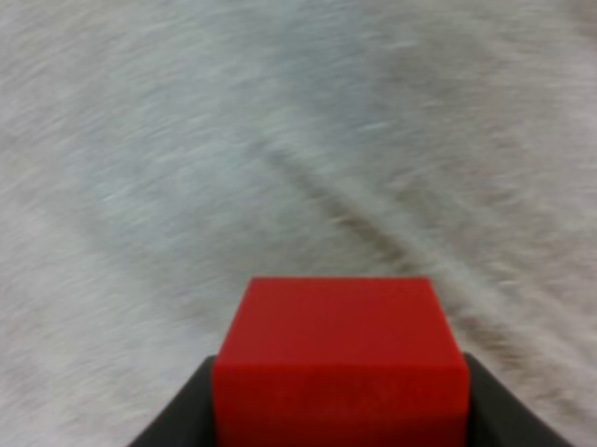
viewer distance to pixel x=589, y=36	0.230 meters.
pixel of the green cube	Green cube not visible.
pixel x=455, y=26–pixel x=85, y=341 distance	0.200 meters.
